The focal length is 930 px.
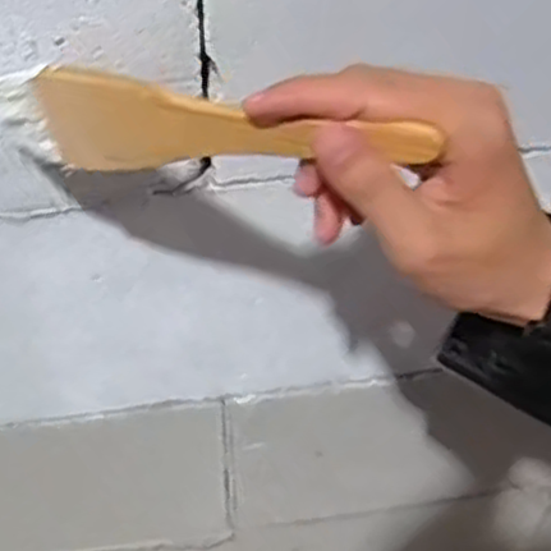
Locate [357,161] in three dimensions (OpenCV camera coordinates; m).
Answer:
(0.029, -0.040, 0.332)

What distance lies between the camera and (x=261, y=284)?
0.56m

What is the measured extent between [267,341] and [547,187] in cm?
19.6

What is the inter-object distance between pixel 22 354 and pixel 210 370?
4.93 inches

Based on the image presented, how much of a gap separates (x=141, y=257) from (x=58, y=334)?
8.0cm

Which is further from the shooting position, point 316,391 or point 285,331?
point 316,391

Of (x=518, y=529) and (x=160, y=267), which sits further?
(x=518, y=529)

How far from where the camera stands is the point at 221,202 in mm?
503

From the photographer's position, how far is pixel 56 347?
0.57 metres

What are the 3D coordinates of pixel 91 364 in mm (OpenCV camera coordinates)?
(-118, 58, 588)

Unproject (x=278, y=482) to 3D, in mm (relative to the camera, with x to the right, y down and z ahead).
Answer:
(2, 165, 741)

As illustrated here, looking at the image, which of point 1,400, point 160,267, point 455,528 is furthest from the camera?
point 455,528

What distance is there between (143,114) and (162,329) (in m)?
0.23

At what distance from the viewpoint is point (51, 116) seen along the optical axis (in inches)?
15.29

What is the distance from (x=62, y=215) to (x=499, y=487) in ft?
1.69

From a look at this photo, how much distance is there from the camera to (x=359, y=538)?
873 mm

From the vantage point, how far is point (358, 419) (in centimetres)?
70.5

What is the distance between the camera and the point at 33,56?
41.2 cm

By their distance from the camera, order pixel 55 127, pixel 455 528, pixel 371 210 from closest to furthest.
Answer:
pixel 371 210, pixel 55 127, pixel 455 528

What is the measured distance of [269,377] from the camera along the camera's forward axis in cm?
63.9

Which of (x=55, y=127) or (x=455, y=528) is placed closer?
(x=55, y=127)

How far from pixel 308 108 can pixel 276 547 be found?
60.3 centimetres

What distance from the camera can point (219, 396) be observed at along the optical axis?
64.4 cm
